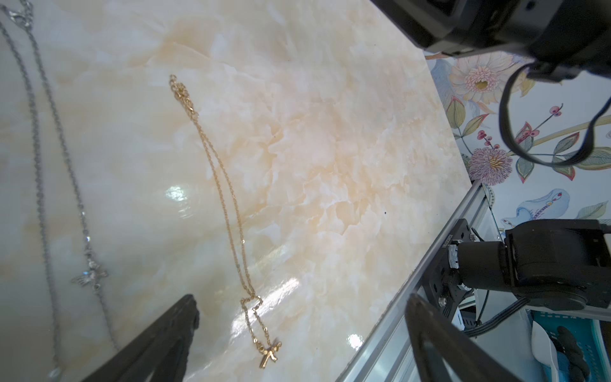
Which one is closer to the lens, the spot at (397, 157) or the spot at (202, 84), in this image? the spot at (202, 84)
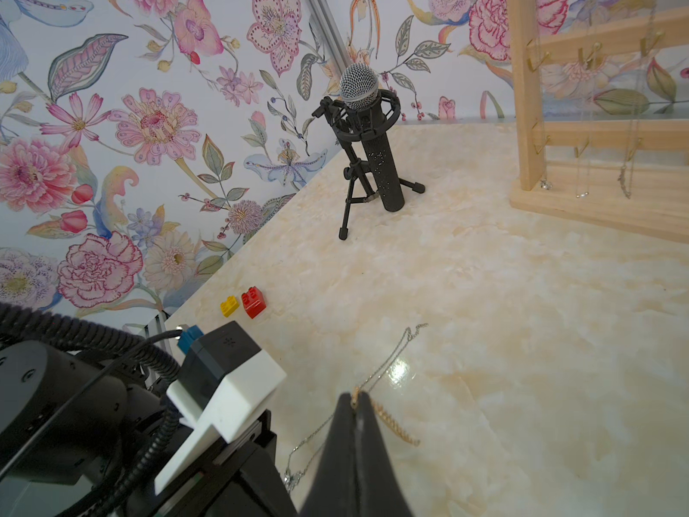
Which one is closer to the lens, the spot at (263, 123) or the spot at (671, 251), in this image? the spot at (671, 251)
